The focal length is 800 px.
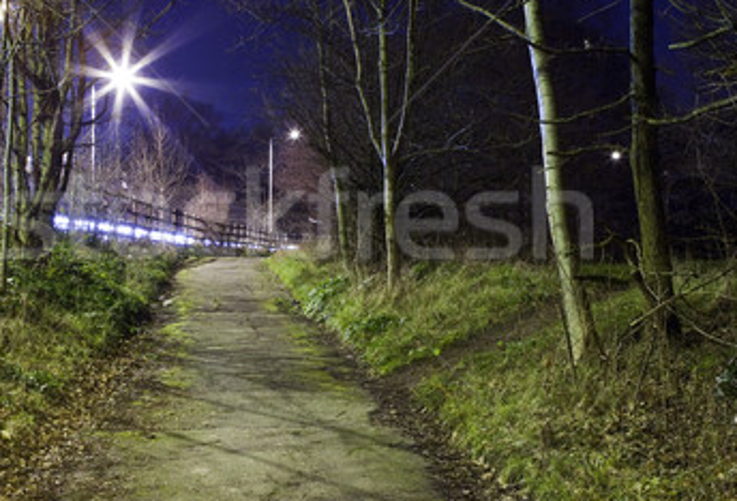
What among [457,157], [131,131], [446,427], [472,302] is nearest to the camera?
[446,427]

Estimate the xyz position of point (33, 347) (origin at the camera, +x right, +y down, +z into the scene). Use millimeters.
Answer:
(-4049, 1180, 9400)

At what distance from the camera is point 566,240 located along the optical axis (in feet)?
25.2

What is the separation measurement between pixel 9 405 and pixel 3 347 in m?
1.92

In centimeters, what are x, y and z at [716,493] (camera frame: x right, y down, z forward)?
(201, 141, 492)

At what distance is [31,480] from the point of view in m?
6.21

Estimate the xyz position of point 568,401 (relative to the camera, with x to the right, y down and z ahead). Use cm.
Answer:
(167, 126, 697)

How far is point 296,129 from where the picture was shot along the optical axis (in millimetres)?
19156

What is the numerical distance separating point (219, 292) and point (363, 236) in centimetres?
379

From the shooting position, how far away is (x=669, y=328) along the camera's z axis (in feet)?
23.5

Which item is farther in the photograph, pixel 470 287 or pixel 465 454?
pixel 470 287

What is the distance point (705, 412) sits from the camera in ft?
19.1

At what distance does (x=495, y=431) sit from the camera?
23.8 feet

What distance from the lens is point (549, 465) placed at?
618cm

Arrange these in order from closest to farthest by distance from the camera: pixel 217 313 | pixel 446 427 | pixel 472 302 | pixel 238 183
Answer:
pixel 446 427
pixel 472 302
pixel 217 313
pixel 238 183

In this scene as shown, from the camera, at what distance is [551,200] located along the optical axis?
7.81m

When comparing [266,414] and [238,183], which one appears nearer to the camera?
[266,414]

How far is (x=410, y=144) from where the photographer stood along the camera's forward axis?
16913 millimetres

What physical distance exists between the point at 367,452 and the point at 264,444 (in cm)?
94

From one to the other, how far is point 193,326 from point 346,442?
6.90 metres

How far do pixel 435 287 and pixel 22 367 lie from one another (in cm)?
622

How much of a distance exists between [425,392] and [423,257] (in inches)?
264

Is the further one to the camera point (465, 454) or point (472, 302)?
point (472, 302)
